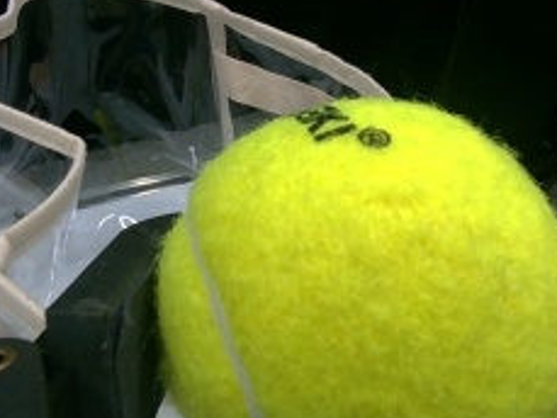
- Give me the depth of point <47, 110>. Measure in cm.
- 36.0 centimeters
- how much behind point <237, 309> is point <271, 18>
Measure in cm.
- 114.5 centimeters
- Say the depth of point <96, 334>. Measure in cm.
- 6.8 centimeters
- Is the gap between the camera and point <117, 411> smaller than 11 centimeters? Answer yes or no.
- yes
